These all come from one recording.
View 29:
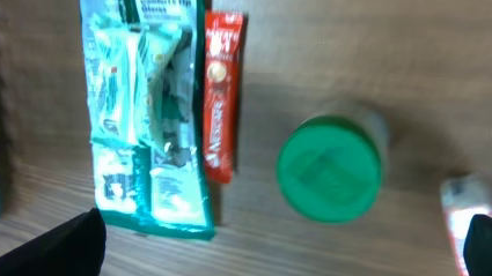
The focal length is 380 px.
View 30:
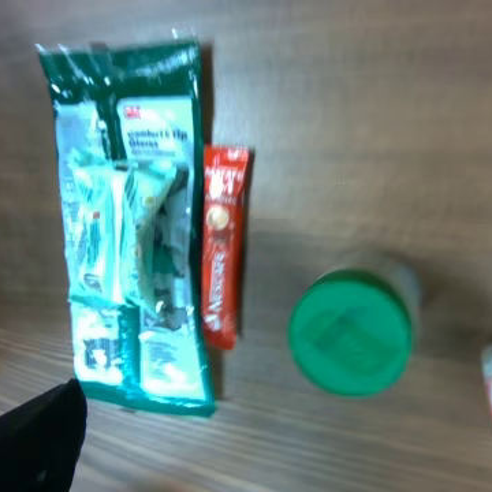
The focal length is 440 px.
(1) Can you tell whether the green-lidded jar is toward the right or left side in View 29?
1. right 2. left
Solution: 1. right
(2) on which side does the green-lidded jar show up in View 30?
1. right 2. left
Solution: 1. right
